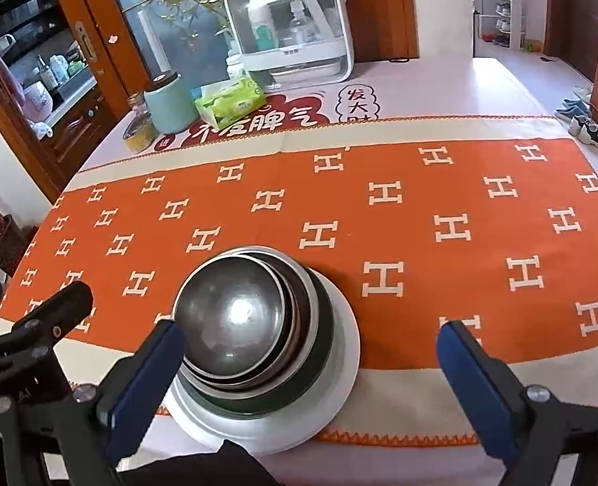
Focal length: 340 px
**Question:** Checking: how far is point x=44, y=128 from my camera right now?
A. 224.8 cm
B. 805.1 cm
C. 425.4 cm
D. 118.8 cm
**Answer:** D.

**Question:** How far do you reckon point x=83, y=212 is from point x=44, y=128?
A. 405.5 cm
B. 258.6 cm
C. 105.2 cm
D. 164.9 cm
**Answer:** C.

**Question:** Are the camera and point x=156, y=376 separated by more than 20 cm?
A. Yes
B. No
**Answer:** B.

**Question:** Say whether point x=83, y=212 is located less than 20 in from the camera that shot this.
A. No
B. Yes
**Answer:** A.

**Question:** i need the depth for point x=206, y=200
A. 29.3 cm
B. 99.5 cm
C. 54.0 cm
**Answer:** C.

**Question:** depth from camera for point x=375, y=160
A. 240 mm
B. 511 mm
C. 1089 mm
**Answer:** B.

